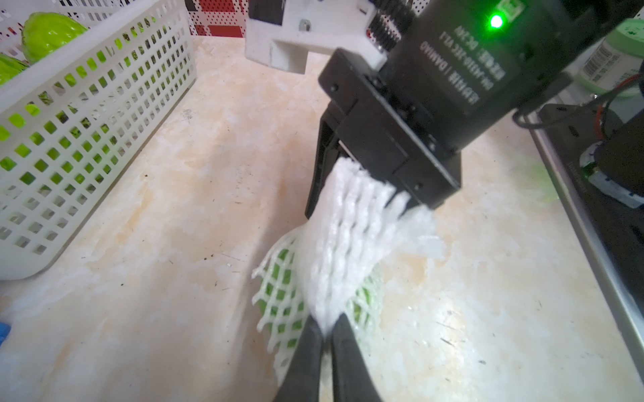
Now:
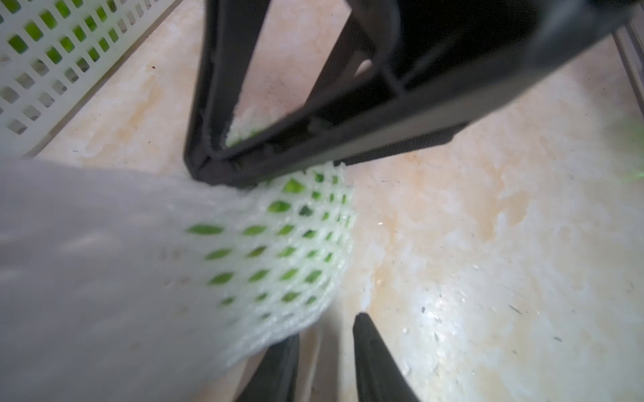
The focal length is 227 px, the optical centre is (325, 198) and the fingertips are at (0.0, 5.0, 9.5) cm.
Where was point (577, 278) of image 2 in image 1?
[495, 304]
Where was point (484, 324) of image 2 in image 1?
[421, 358]
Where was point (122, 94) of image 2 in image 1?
[121, 202]
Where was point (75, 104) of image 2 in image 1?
[84, 218]
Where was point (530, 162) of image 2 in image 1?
[451, 209]
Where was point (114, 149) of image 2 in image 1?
[114, 251]
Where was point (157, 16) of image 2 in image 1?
[149, 133]
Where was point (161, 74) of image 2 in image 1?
[152, 180]
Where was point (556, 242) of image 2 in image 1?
[476, 276]
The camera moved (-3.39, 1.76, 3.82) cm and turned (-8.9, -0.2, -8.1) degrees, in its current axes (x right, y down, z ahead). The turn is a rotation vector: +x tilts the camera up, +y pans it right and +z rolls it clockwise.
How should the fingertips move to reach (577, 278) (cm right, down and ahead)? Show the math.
In image 1: (495, 304)
Lens distortion: small
Corrected for the turn = (495, 304) rotated by (8.9, 0.2, 8.1) degrees = (472, 285)
Shift in x = 472 - 577 = -105 px
Pixels from centre = 472 - 325 = 147 px
Depth = (focal length * move right - pixels from centre * move ahead) / shift = (227 * (-3.39) - 147 * 3.82) / (-105) = (-769.53 - 561.54) / (-105) = -1331.07 / (-105) = 12.7 cm
Right of the camera: about 14.2 cm
Down from the camera: about 4.2 cm
Offset = (right, down, depth) - fingertips = (14.2, 4.2, 12.7) - (0.0, 5.0, 9.5) = (14.2, -0.8, 3.2) cm
Would closing now pinch that exact spot? no
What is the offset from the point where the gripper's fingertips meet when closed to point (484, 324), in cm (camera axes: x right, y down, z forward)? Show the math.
In image 1: (421, 358)
Lens distortion: small
Corrected for the turn = (421, 358) rotated by (8.9, 0.2, 8.1) degrees = (394, 321)
Shift in x = 394 - 484 = -90 px
Pixels from centre = 394 - 325 = 69 px
Depth = (focal length * move right - pixels from centre * move ahead) / shift = (227 * (-3.39) - 69 * 3.82) / (-90) = (-769.53 - 263.58) / (-90) = -1033.11 / (-90) = 11.5 cm
Right of the camera: about 8.1 cm
Down from the camera: about 6.0 cm
Offset = (right, down, depth) - fingertips = (8.1, 6.0, 11.5) - (0.0, 5.0, 9.5) = (8.1, 1.0, 2.0) cm
Would closing now pinch that exact spot? no
